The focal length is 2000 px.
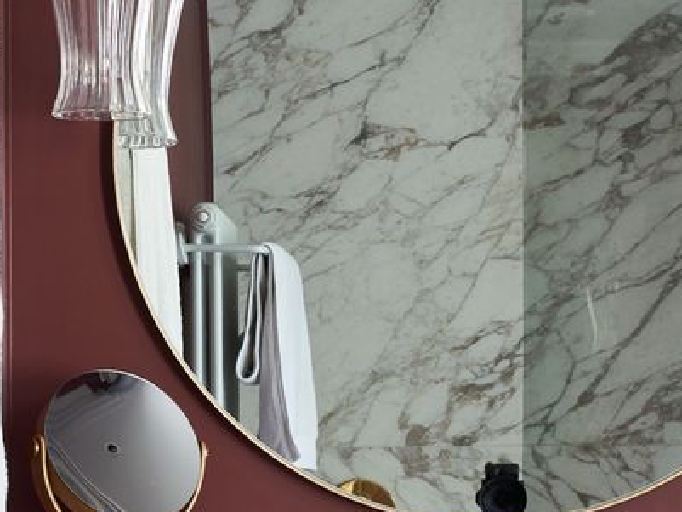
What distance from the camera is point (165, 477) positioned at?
2.05 metres

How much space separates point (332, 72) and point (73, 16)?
11.0 inches

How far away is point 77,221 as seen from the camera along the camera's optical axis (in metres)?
2.23

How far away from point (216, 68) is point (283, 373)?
1.09ft

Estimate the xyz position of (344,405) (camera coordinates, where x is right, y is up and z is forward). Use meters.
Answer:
(0.00, -0.16, 2.15)

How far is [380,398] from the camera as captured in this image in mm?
2148

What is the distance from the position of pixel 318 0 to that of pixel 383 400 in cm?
44

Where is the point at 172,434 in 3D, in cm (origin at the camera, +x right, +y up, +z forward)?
(-17, -18, 206)

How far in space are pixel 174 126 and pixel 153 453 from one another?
36 cm

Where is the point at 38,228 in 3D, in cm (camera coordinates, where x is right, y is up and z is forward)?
(-32, 3, 223)

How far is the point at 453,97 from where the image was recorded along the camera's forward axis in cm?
216

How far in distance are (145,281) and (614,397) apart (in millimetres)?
521

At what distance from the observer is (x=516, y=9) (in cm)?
215

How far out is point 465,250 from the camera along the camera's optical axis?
2.15 meters

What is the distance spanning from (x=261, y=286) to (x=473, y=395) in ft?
0.84

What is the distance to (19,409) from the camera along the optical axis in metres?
2.23

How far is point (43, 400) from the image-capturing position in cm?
222

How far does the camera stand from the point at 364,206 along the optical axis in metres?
2.16
